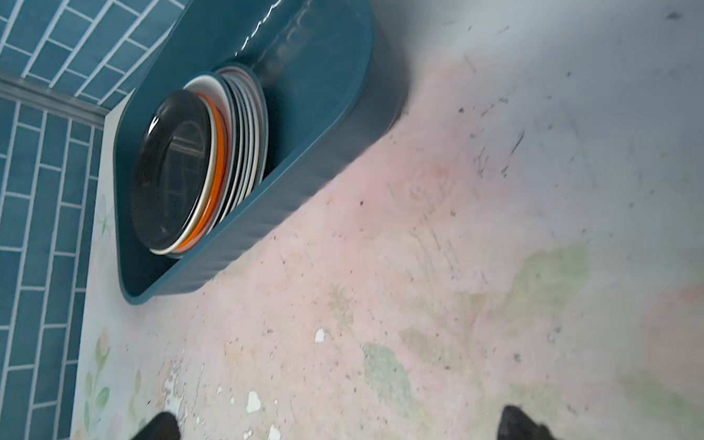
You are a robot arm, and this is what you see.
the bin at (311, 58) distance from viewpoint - 0.35 m
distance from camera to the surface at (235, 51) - 0.41 m
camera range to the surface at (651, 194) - 0.18 m
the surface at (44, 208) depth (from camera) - 0.64 m
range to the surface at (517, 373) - 0.20 m
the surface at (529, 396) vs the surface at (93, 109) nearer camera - the surface at (529, 396)
